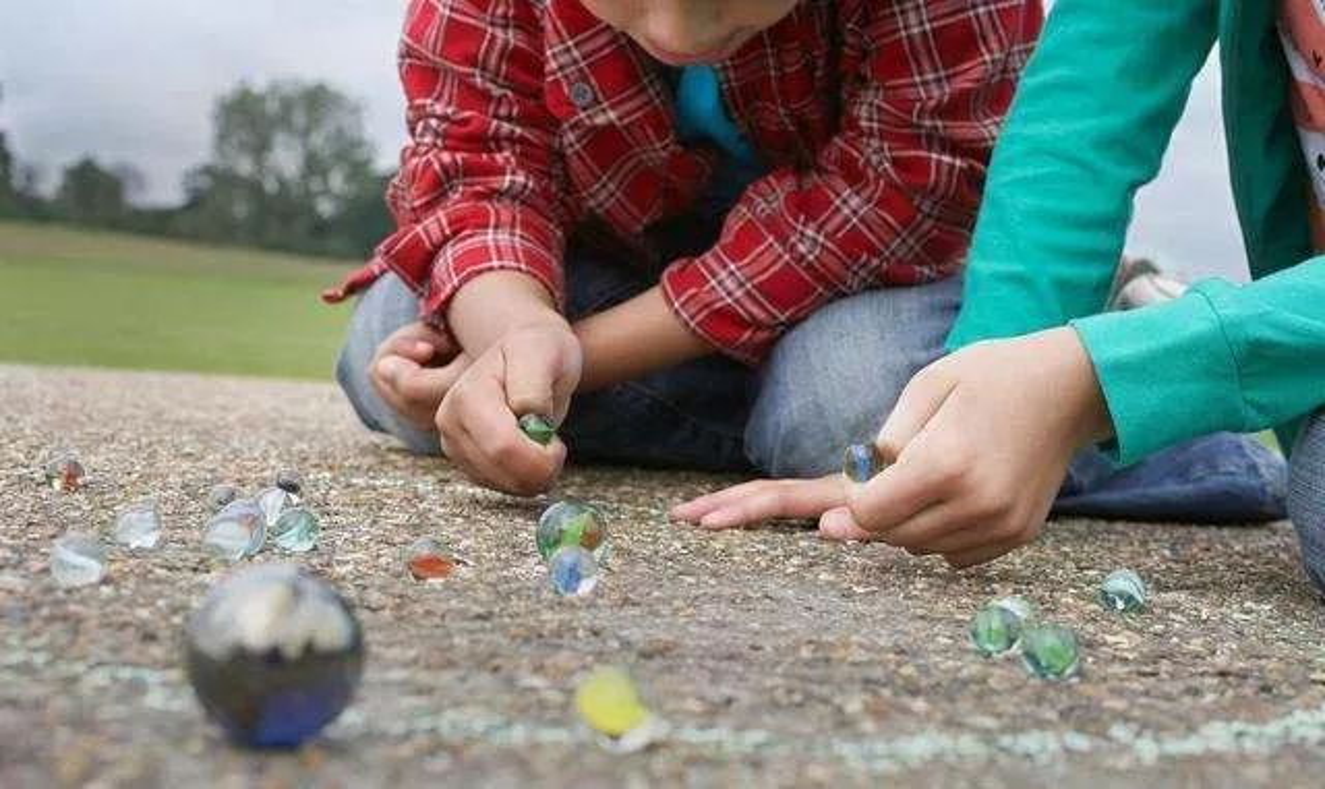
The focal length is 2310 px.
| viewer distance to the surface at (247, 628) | 18 inches. |
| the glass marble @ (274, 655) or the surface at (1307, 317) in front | The glass marble @ (274, 655). |
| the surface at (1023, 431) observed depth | 24 inches. |
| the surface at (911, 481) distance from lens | 24 inches. |
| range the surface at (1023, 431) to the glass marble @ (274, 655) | 9 inches. |
